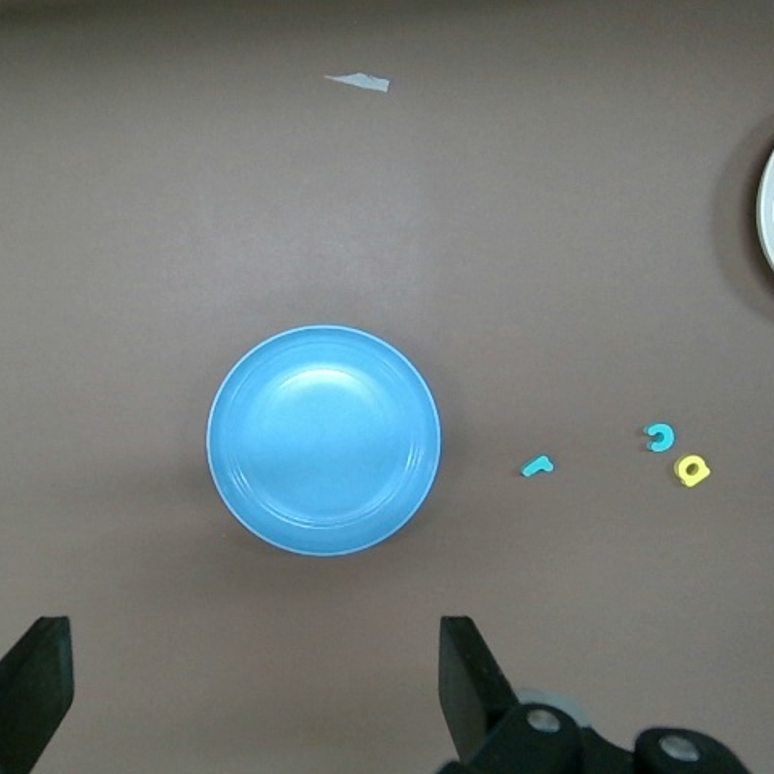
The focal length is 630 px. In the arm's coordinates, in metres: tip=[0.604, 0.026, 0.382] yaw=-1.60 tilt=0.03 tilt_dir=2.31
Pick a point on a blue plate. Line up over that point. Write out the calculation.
Blue plate: at (321, 434)
Where the gripper would land: (295, 417)
Gap right in the image ~ 0.022 m
Gap up in the image ~ -0.015 m
Image right, in the arm's axes = (cos(yaw), sin(yaw)) = (cos(-1.60), sin(-1.60)) = (-0.029, -1.000)
Image up, in the arm's axes = (-sin(yaw), cos(yaw)) = (1.000, -0.029)
Move = gap right * image right + gap up * image up = 0.022 * (-0.029, -1.000) + (-0.015) * (1.000, -0.029) = (-0.016, -0.022) m
Target = tip + move = (0.604, 0.026) + (-0.016, -0.022) = (0.588, 0.004) m
Distance to move = sqrt((-0.016)**2 + (-0.022)**2) = 0.027 m
Lined up before the move (within 0.02 m)? 0.027 >= 0.02, so no
